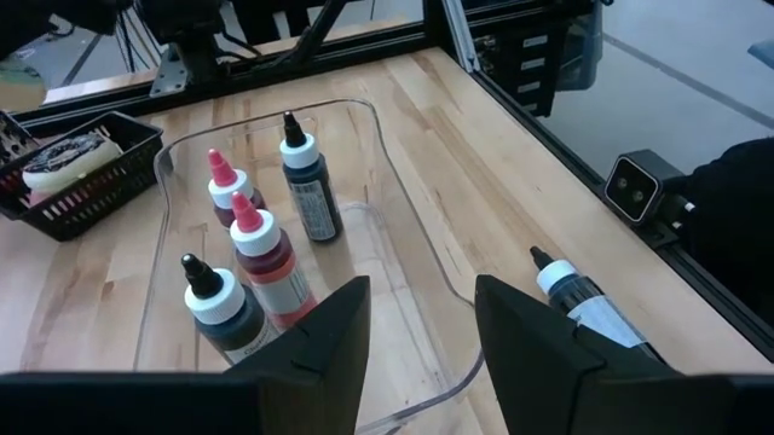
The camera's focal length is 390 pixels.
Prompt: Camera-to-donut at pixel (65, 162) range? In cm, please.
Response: 39.2

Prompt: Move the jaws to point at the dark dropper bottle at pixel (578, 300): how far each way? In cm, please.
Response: 11.2 right; 8.0 down

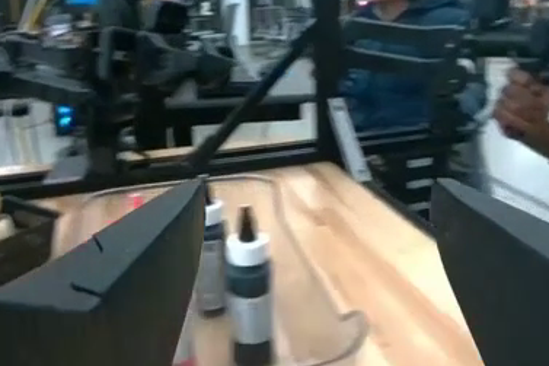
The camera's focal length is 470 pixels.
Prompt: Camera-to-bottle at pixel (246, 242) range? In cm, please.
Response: 33.2

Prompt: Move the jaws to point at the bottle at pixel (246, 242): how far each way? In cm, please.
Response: 3.3 left; 14.3 down

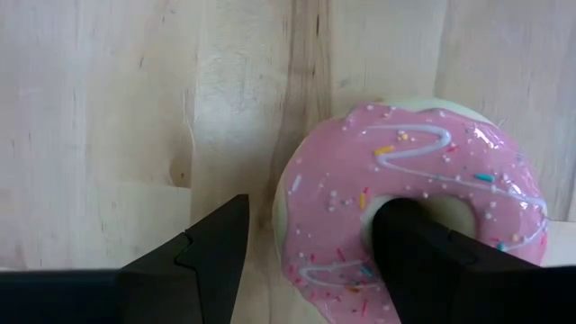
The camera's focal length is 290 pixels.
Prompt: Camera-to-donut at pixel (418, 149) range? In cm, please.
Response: 8.2

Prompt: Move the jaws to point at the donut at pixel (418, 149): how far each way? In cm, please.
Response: 2.7 right; 2.9 up

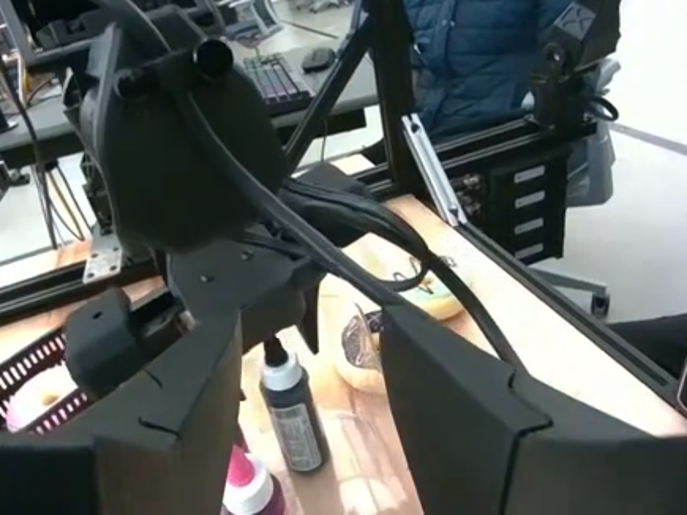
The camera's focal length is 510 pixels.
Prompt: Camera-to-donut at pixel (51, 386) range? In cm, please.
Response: 47.5

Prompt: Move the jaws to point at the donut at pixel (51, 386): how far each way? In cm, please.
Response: 21.4 left; 23.9 down

